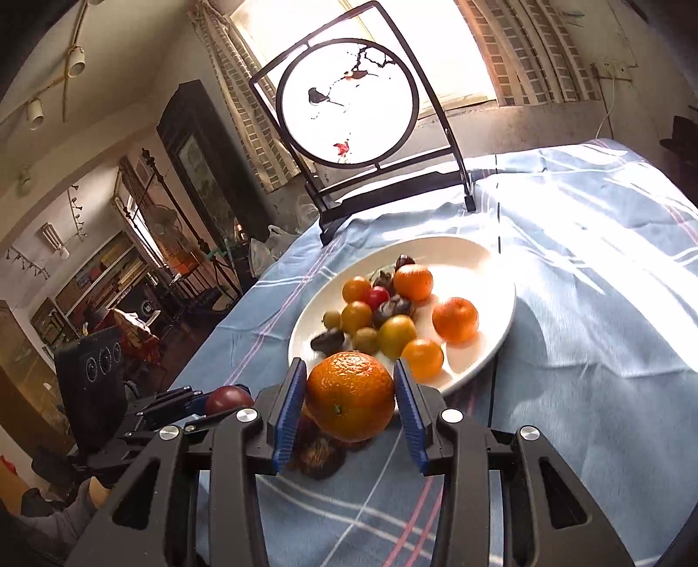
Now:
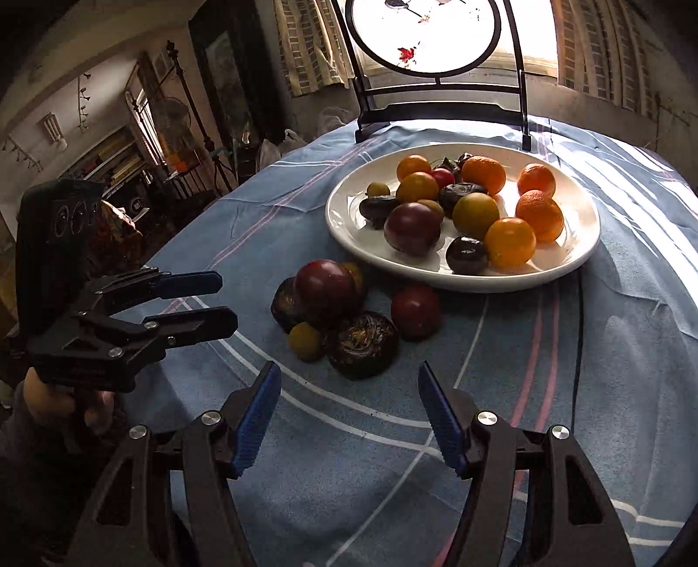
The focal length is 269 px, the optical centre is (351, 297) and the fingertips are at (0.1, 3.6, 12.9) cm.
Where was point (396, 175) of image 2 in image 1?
[343, 299]
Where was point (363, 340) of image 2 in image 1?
[314, 458]
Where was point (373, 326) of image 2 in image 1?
[322, 447]
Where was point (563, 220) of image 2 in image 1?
[475, 317]
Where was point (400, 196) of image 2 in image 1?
[344, 326]
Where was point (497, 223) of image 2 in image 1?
[408, 345]
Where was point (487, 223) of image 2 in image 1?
[402, 344]
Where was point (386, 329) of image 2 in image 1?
[331, 448]
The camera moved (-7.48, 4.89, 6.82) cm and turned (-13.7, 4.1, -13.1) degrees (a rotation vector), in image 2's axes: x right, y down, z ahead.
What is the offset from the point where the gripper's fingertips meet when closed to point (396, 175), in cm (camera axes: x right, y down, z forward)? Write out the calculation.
Same point in image 1: (343, 299)
Lens distortion: small
Without the rotation = (343, 299) rotated by (13.7, -4.1, 13.1) degrees = (331, 230)
Shift in x = 331 − 396 = -65 px
Pixels from centre = 331 − 351 = -20 px
Depth = (focal length × move right − pixels from centre × move ahead) ÷ shift = (269 × (-7.48) − (-20) × 6.82) ÷ (-65) = (-2012.12 − (-136.4)) ÷ (-65) = -1875.72 ÷ (-65) = 28.9 cm
Right of the camera ≈ 5.3 cm
Down from the camera ≈ -14.1 cm
Offset = (right, down, depth) − fingertips = (5.3, -14.1, 28.9) − (0.1, 3.6, 12.9) = (5.2, -17.7, 16.0) cm
Between the fingers? no
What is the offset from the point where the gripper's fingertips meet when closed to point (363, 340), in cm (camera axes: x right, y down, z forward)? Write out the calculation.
Same point in image 1: (314, 458)
Lens distortion: too large to triangulate
Depth by eye ≈ 14.5 cm
Right of the camera = (x − centre x) × depth ÷ focal length = (363 − 351) × 14.5 ÷ 269 = 0.6 cm
Down from the camera = (y − centre y) × depth ÷ focal length = (340 − 297) × 14.5 ÷ 269 = 2.3 cm
Offset = (right, down, depth) − fingertips = (0.6, 2.3, 14.5) − (0.1, 3.6, 12.9) = (0.5, -1.3, 1.6) cm
Between the fingers? no
